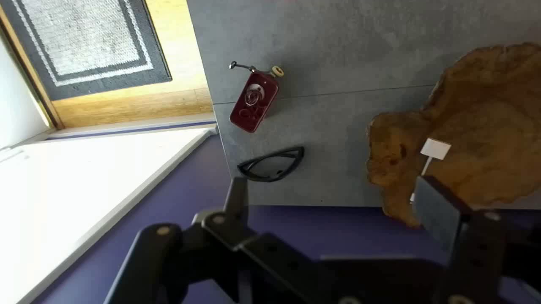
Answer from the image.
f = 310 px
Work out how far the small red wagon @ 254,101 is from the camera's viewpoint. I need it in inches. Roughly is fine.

I'd say 20 inches.

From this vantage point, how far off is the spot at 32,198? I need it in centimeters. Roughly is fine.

It's about 94 centimeters away.

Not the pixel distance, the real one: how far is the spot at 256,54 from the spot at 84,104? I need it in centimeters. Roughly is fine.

145 centimeters or so.

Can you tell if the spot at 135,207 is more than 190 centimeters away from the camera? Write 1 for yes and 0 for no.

0

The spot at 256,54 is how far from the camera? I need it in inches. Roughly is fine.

19 inches.

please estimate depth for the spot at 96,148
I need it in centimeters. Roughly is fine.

The depth is 124 centimeters.

